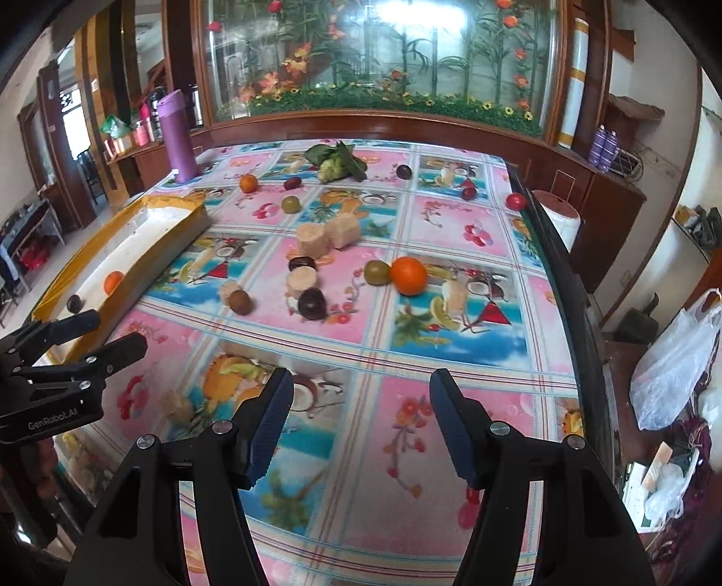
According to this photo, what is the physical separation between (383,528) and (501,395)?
0.421 feet

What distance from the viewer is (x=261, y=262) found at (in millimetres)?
290

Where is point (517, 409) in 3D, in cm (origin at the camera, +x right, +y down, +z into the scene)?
(12.0, 8.2, 17.4)

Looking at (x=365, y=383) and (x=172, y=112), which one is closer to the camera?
(x=365, y=383)

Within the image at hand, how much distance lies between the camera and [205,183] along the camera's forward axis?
478mm

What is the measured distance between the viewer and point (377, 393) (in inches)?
7.50

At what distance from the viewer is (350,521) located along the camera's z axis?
127 millimetres

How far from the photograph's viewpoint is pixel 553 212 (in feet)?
2.820

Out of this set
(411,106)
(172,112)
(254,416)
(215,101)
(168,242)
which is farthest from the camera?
(215,101)

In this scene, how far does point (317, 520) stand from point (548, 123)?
1517mm

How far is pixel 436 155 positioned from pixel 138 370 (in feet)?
1.863

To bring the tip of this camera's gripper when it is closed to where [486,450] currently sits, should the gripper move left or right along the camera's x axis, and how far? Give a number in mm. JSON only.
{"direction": "right", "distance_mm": 36}

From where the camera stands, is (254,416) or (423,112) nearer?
(254,416)

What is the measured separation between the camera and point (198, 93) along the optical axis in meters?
1.090

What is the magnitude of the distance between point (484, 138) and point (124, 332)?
1361 millimetres

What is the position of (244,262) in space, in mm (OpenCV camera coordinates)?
(-128, -44, 291)

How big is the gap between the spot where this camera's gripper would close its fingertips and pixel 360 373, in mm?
75

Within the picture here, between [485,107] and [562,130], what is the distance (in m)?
0.454

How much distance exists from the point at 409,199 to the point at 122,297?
0.401 metres

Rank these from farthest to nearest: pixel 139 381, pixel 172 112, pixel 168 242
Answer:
pixel 172 112 → pixel 168 242 → pixel 139 381

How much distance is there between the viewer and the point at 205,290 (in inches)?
10.33

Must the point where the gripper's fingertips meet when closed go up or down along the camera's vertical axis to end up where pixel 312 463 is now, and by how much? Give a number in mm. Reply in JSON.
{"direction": "down", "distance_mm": 68}

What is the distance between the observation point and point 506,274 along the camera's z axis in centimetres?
27.5

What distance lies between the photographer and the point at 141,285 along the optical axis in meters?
0.251

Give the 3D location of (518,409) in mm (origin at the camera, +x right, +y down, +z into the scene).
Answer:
(121, 82, 173)

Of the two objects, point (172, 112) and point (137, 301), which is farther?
point (172, 112)

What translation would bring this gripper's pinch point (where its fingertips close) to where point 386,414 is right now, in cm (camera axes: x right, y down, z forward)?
(1.8, 4.2, 5.0)
